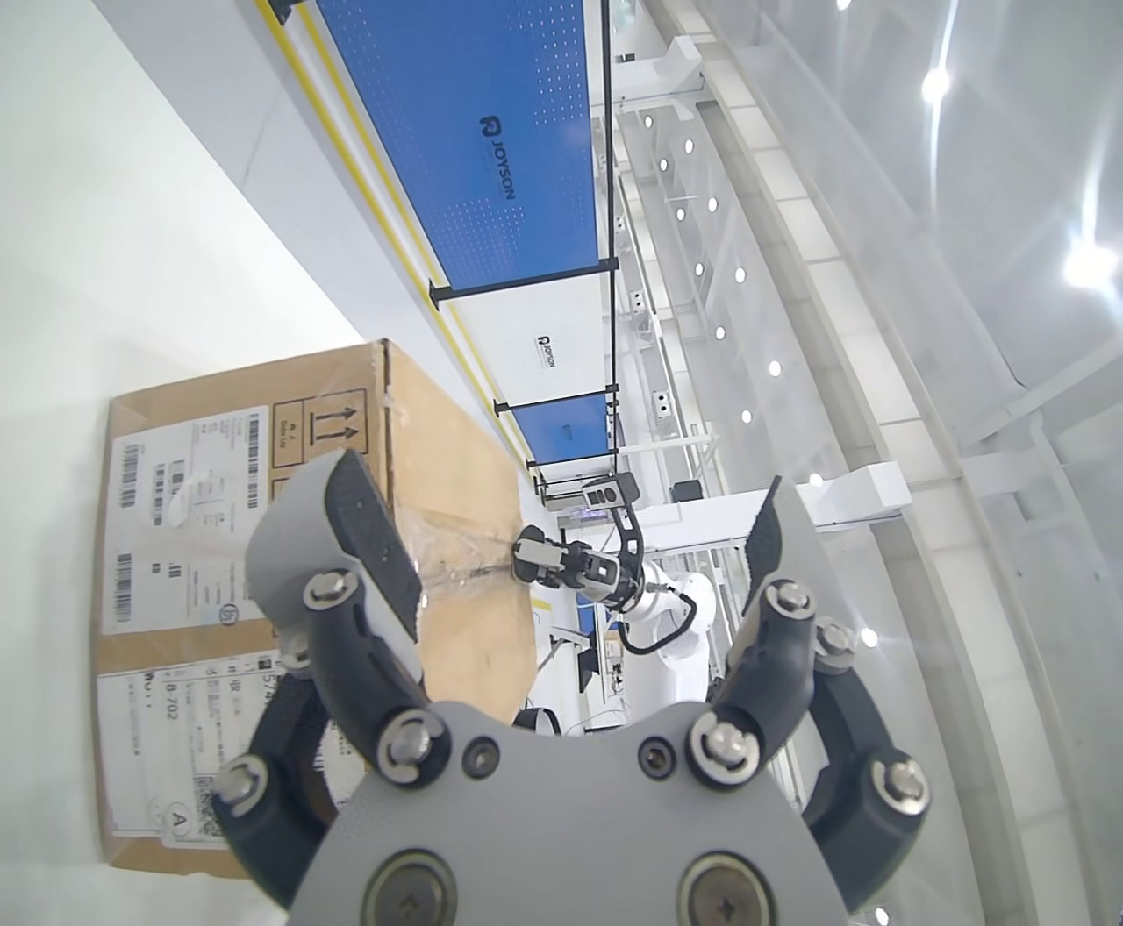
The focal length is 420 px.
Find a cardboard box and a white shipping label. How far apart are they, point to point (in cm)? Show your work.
Cardboard box: pixel (196, 454), depth ~ 20.0 cm
White shipping label: pixel (185, 506), depth ~ 19.5 cm
Offset in the image plane ~ 2.5 cm
Depth offset = 20.0 - 19.5 = 0.5 cm
Distance = sqrt(offset in the image plane**2 + depth offset**2) = sqrt(2.5**2 + 0.5**2) = 2.5 cm
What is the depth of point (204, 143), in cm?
98.4
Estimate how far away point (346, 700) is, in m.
0.063
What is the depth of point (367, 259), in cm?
182.8
